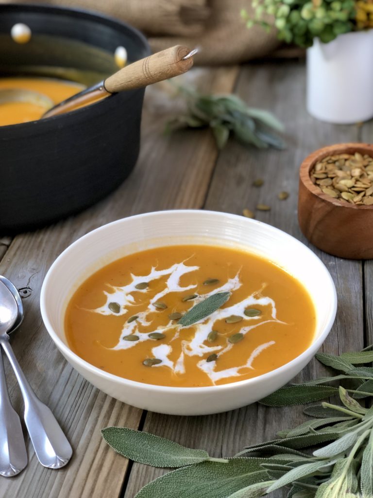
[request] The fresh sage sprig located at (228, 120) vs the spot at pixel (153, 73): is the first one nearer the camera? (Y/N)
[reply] N
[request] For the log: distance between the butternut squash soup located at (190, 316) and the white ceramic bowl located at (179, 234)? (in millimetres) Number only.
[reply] 96
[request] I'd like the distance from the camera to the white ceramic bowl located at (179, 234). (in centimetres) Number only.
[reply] 68.9
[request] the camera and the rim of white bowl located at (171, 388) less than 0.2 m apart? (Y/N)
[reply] N
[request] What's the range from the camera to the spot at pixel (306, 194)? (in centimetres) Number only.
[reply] 72.2
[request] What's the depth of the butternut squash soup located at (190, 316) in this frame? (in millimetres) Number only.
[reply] 611
